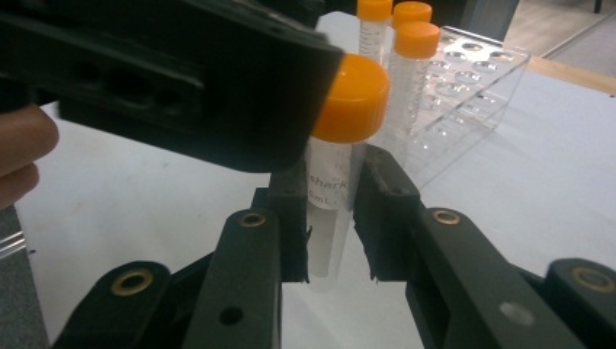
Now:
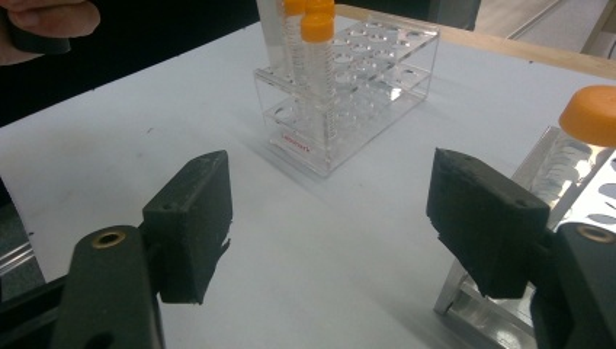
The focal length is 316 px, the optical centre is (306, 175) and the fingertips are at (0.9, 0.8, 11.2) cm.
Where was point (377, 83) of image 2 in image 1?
[454, 110]
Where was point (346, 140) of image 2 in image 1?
[414, 174]
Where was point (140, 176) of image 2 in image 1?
[163, 190]
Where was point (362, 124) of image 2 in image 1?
[432, 154]
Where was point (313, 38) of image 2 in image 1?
[411, 52]
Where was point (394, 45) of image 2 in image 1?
[477, 67]
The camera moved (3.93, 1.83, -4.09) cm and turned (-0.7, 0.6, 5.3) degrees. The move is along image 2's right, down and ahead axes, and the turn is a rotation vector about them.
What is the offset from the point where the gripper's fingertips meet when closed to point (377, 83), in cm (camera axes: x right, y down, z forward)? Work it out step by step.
Same point in image 1: (454, 110)
Lens distortion: small
With the camera's turn undone = (454, 110) rotated by (0.7, -0.6, -5.3) degrees = (444, 93)
Parallax in x = 444 − 377 = 67 px
Pixels from centre = 444 − 306 = 138 px
Depth = (focal length × move right − pixels from centre × move ahead) / parallax = (316 × 3.93 − 138 × (-4.09)) / 67 = (1241.88 − (-564.42)) / 67 = 1806.3 / 67 = 27.0 cm
Right of the camera = (x − centre x) × depth / focal length = (377 − 306) × 27.0 / 316 = 6.1 cm
Down from the camera = (y − centre y) × depth / focal length = (83 − 175) × 27.0 / 316 = -7.9 cm
From the fingertips = (right, down, depth) − fingertips = (6.1, -7.9, 27.0) − (0.9, 0.8, 11.2) = (5.2, -8.7, 15.8) cm
Between the fingers? no
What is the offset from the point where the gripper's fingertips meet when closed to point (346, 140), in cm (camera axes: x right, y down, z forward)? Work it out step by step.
Same point in image 1: (414, 174)
Lens distortion: small
With the camera's turn undone = (414, 174) rotated by (0.7, -0.6, -5.3) degrees = (410, 160)
Parallax in x = 410 − 346 = 64 px
Pixels from centre = 410 − 306 = 104 px
Depth = (focal length × move right − pixels from centre × move ahead) / parallax = (316 × 3.93 − 104 × (-4.09)) / 64 = (1241.88 − (-425.36)) / 64 = 1667.24 / 64 = 26.1 cm
Right of the camera = (x − centre x) × depth / focal length = (346 − 306) × 26.1 / 316 = 3.3 cm
Down from the camera = (y − centre y) × depth / focal length = (140 − 175) × 26.1 / 316 = -2.9 cm
From the fingertips = (right, down, depth) − fingertips = (3.3, -2.9, 26.1) − (0.9, 0.8, 11.2) = (2.4, -3.7, 14.9) cm
Between the fingers? no
